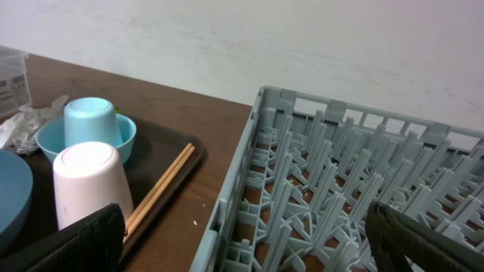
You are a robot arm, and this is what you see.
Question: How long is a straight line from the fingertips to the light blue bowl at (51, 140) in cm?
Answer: 32.9

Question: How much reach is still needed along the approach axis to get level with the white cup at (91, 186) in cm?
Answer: 10.7

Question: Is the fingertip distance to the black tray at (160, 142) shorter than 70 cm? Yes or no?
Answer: Yes

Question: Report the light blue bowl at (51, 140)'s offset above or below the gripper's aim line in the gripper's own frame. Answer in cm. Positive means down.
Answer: 6.5

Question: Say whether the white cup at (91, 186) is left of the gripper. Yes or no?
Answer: Yes

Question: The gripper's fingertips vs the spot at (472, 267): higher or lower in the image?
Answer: Higher

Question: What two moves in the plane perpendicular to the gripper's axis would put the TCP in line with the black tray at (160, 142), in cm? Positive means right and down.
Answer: [-13.6, 11.3]

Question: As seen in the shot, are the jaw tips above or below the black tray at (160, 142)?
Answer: Below

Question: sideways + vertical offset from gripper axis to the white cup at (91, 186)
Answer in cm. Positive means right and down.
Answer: [-13.3, 6.2]

